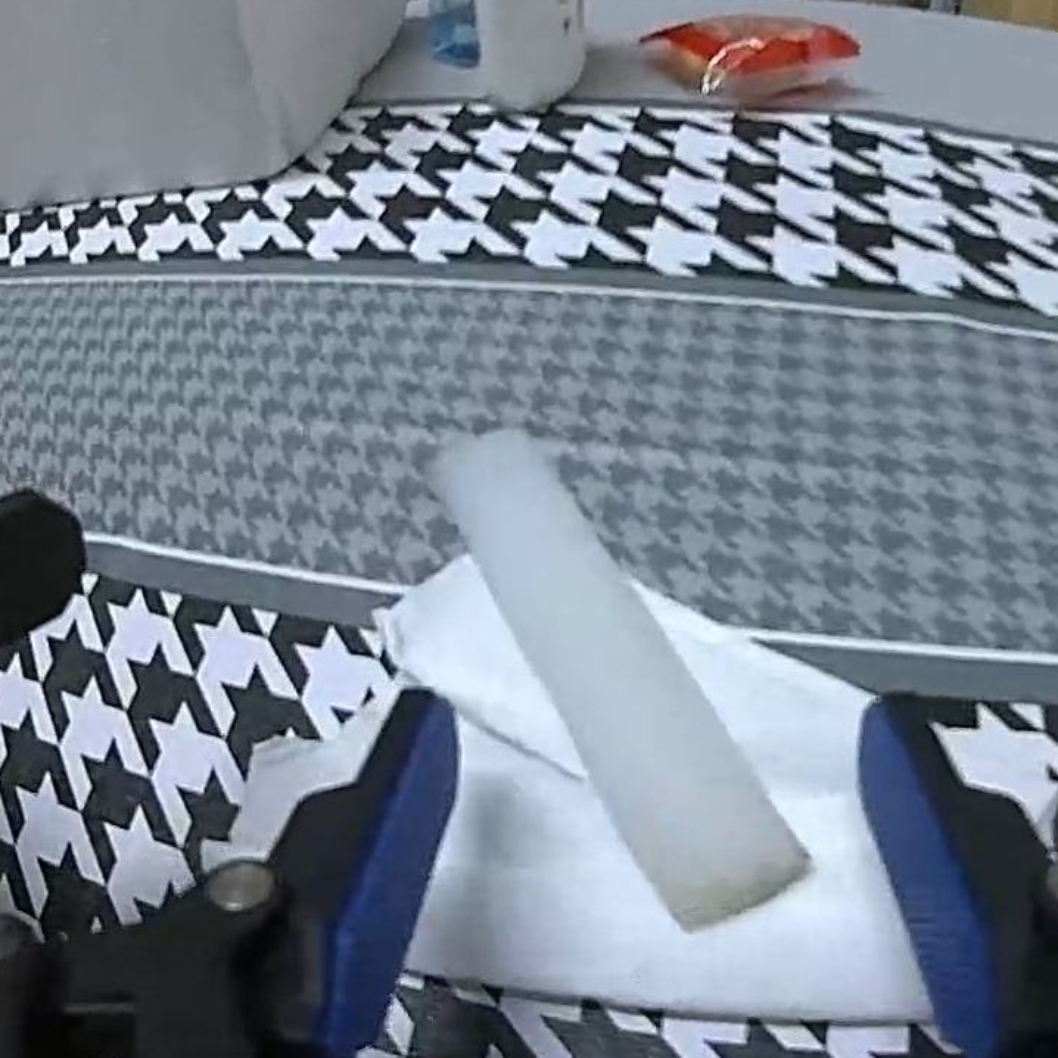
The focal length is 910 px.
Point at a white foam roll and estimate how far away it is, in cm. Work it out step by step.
Position in the image: (612, 682)
Edges: (554, 705), (665, 635)
Size in the image = √((665 - 554)² + (705 - 635)²) = 131 px
Actual size ≈ 2.2 cm
Distance = focal length · actual size / size in the image = 910 · 2.2 / 131 = 15.3 cm
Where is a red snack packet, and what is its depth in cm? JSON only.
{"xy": [752, 52], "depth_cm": 30.8}
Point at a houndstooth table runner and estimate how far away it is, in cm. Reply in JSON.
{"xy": [803, 388], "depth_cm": 21.0}
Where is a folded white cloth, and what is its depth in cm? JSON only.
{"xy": [494, 800], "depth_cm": 13.6}
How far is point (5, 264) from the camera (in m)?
0.273
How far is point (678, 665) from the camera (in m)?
0.146
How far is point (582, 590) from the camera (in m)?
0.155
